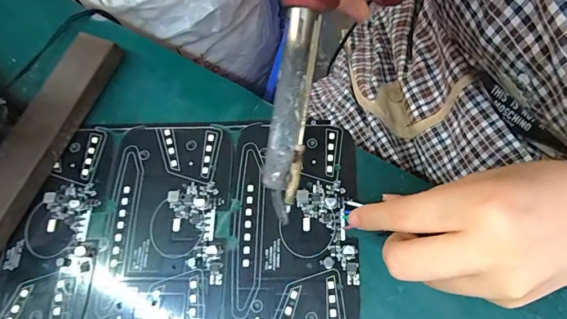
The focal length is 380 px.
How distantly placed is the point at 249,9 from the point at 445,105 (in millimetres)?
601

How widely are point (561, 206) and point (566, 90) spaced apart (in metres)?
0.054

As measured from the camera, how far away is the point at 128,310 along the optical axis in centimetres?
22.9

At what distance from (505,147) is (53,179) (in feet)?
1.013

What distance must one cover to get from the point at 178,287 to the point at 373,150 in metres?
0.200

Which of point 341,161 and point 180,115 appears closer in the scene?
point 341,161

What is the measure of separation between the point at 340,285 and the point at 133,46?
223 millimetres

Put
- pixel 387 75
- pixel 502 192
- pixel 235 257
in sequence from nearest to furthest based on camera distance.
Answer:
pixel 502 192 → pixel 235 257 → pixel 387 75

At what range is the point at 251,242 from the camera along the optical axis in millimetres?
231

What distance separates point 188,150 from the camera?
257 millimetres

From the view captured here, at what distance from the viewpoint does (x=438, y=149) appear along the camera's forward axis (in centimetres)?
30.7

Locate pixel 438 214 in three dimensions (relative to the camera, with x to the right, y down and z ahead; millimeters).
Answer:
(69, 24, 164)

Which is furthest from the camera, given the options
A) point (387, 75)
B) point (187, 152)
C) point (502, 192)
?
point (387, 75)

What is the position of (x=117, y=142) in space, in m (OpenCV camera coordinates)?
(-0.111, -0.012, 0.265)

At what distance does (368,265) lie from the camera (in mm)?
220

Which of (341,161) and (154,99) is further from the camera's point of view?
(154,99)

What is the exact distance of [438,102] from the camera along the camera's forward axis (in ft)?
1.025

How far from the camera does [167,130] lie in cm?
26.2

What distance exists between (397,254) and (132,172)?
17.6 cm

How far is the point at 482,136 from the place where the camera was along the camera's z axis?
269 mm

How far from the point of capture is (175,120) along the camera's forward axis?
0.266m

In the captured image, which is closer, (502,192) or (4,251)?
(502,192)

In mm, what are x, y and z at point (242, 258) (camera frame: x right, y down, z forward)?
(-24, 59, 229)
